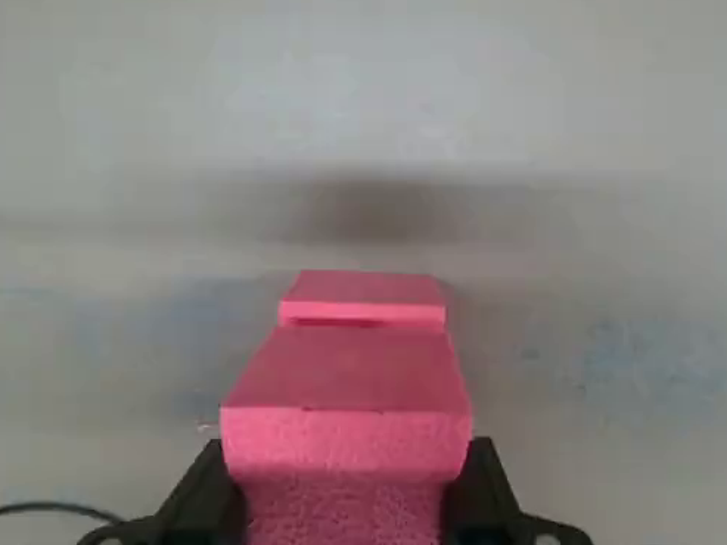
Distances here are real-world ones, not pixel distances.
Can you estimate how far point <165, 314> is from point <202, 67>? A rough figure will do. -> roughly 113 millimeters
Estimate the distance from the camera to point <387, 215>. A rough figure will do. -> About 260 millimeters.
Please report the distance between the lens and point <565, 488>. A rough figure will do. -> Roughly 284 millimeters.
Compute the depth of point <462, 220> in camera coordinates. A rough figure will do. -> Roughly 259 millimeters.
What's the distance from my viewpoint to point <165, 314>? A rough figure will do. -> Roughly 272 millimeters from the viewpoint.
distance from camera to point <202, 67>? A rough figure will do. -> It's roughly 250 millimeters from the lens.
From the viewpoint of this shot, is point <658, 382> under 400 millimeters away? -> Yes
